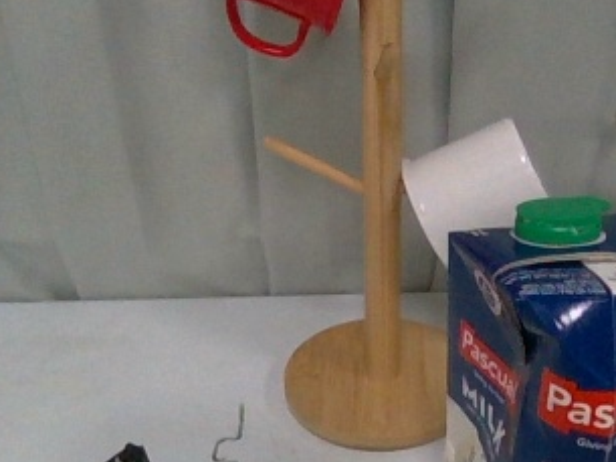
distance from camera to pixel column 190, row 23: 0.501 m.
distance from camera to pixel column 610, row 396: 0.230 m.
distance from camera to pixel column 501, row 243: 0.274 m.
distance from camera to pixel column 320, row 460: 0.458 m.
